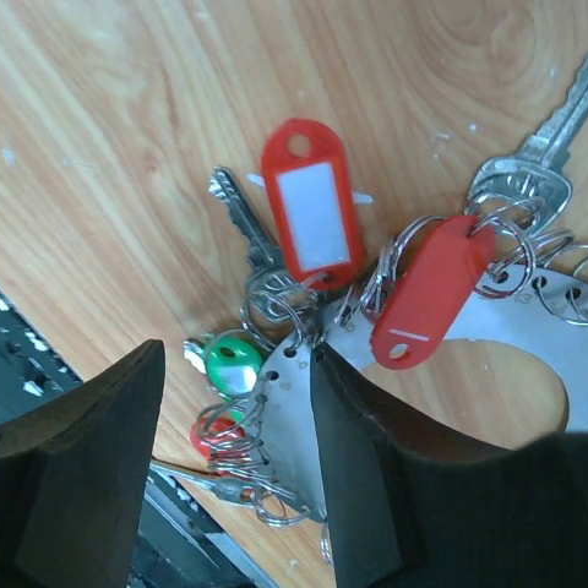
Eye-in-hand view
### Is the red tag located at (446, 270) to be moved right or left in the image to line up with the gripper, which stays still?
Left.

### To back off from the key located at (531, 172), should the gripper slide right or left?
Left.

### Would a person carrying the white label located at (310, 195) over to the key located at (531, 172) have to move it toward the right or the left side of the photo?
Right.

### Would the gripper's fingertips pass the key located at (531, 172) on a forward move of 2 inches?
Yes.

### To get to the red tag located at (446, 270), does the key located at (531, 172) need to travel up or down in the frame?
Down.

